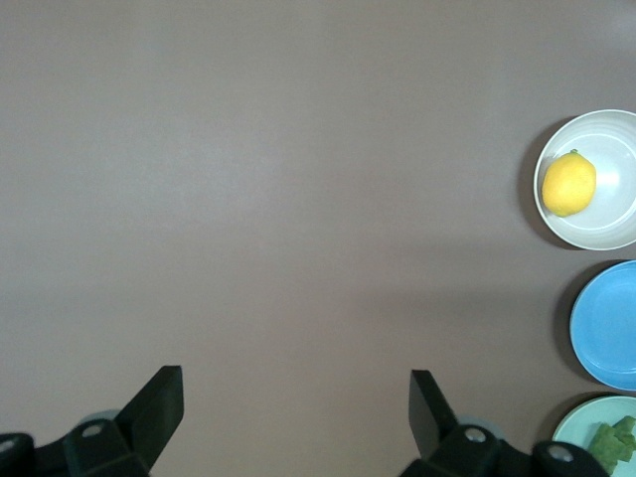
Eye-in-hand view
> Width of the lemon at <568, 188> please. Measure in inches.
2.7 inches
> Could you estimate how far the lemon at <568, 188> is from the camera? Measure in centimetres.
50.4 centimetres
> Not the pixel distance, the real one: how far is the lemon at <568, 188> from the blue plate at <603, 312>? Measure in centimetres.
21.5 centimetres
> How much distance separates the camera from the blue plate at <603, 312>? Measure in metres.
0.575 metres
